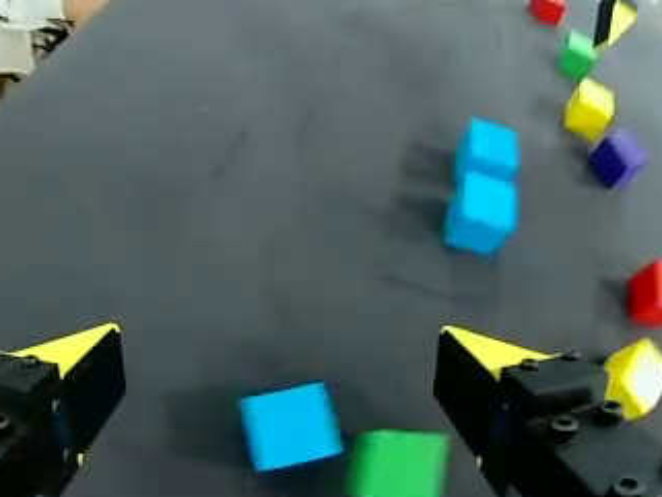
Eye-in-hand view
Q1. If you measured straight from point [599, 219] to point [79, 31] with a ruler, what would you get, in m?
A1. 0.431m.

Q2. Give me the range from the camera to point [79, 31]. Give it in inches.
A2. 11.2in.

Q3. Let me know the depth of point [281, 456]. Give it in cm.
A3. 15.2cm.

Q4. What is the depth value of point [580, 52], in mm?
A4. 319mm.

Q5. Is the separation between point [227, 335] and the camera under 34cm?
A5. Yes.

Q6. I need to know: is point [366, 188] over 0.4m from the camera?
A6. No.

